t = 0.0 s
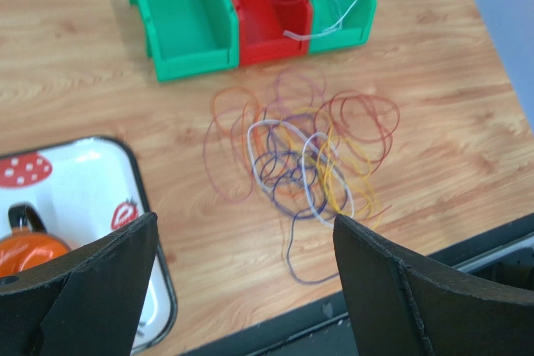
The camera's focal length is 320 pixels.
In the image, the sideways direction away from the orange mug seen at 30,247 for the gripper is right.
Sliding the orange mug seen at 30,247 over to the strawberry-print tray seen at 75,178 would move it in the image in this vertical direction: up.
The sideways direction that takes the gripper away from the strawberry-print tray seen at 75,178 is right.
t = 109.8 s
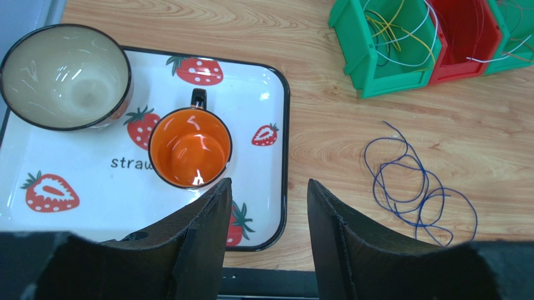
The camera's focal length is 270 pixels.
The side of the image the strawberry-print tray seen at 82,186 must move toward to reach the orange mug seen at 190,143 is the right.
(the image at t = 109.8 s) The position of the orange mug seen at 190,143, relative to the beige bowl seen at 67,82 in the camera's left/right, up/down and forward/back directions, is 14.7 centimetres right, 7.5 centimetres down and 2.8 centimetres forward.
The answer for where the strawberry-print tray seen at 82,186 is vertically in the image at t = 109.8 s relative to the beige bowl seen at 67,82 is down.
